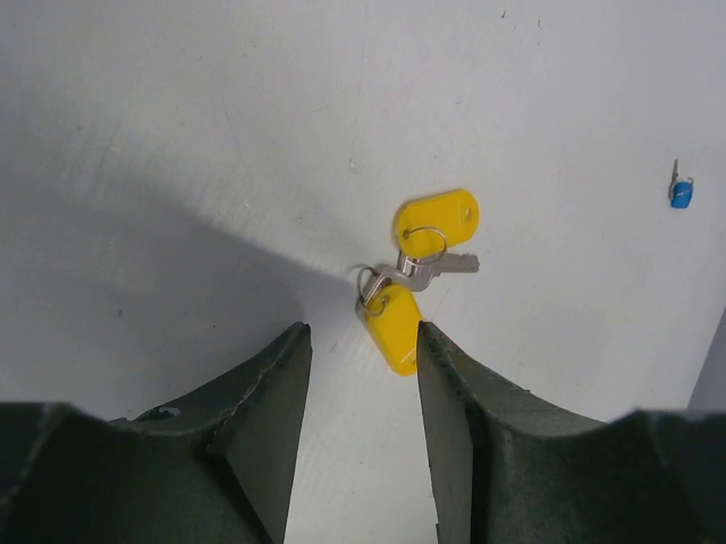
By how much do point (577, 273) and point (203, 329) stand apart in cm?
23.8

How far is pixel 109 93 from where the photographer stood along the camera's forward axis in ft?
0.33

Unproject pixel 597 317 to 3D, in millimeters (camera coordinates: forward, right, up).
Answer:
(318, 168, -30)

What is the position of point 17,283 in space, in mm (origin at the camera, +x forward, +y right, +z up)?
(97, -77, -2)

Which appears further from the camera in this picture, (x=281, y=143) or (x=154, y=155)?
(x=281, y=143)

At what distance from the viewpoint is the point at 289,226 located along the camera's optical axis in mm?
138

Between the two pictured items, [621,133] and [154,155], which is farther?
[621,133]

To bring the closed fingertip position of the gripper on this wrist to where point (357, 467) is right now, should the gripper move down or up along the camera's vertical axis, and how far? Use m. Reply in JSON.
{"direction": "down", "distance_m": 0.062}

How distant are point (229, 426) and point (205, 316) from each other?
68 mm

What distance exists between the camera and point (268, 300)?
0.14 metres

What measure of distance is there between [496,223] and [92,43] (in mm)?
169

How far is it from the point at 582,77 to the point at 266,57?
185 mm

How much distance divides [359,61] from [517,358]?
0.18 meters

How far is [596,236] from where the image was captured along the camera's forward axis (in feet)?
0.94

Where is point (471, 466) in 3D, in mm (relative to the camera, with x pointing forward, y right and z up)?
(71, 17, -31)

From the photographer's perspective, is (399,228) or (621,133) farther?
(621,133)

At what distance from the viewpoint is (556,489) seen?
0.05 meters

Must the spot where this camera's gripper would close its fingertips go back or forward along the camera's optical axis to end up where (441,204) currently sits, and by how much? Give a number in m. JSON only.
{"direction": "forward", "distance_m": 0.029}

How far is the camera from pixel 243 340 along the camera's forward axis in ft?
0.45

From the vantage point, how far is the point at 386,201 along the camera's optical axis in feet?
0.53

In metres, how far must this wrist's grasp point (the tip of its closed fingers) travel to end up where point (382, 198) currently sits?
0.05

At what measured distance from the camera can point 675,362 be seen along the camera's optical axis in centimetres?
49.8

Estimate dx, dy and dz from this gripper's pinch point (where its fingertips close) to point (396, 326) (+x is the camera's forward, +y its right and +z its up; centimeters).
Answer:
(2.6, 1.3, -0.2)

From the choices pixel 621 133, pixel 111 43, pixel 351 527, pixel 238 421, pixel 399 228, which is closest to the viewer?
pixel 238 421

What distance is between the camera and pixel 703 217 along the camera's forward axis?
44.0 cm

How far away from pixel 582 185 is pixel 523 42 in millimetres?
100

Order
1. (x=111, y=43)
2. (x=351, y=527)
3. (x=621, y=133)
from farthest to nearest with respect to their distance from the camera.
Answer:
1. (x=621, y=133)
2. (x=351, y=527)
3. (x=111, y=43)
